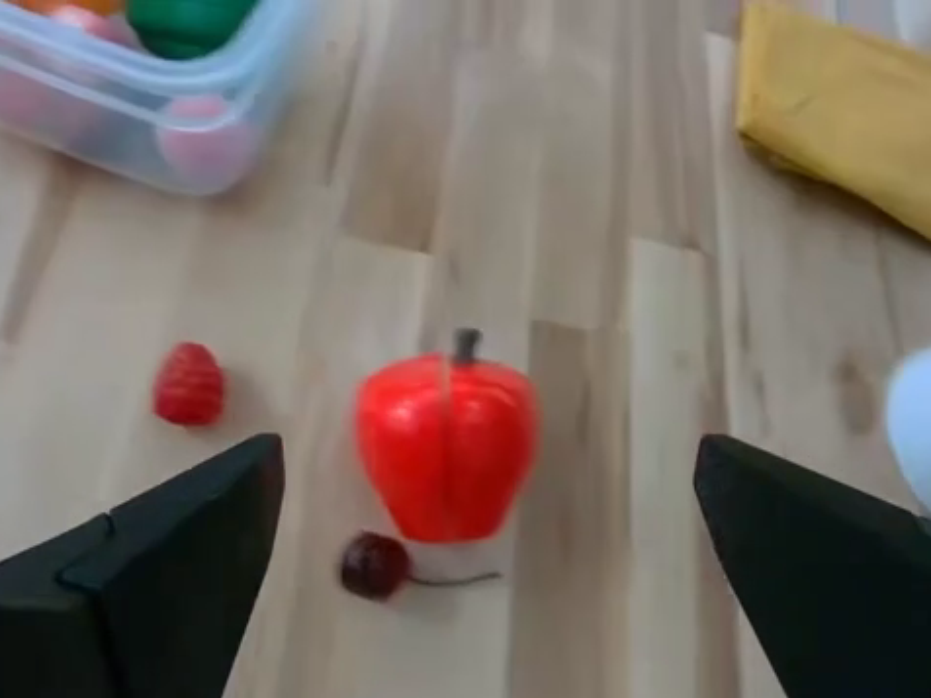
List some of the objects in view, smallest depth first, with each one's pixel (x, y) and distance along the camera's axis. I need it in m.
red toy apple: [446, 444]; 0.181 m
dark red cherry: [374, 566]; 0.195 m
pink toy fruit: [220, 155]; 0.208 m

